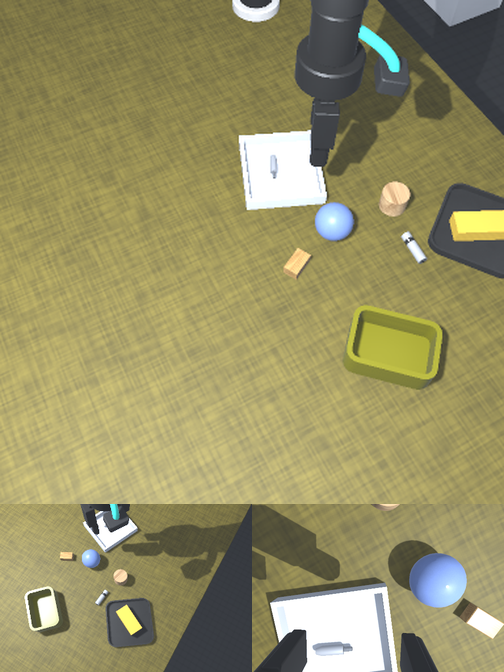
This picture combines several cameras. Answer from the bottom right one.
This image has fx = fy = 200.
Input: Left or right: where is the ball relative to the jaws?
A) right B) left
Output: A) right
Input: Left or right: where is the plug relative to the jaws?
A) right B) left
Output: B) left
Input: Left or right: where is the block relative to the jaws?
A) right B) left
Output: A) right
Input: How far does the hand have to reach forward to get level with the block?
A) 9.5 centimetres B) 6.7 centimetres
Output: A) 9.5 centimetres
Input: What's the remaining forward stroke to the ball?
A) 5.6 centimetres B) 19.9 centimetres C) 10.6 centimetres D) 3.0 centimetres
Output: A) 5.6 centimetres
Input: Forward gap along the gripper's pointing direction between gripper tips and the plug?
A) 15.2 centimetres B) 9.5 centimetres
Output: B) 9.5 centimetres
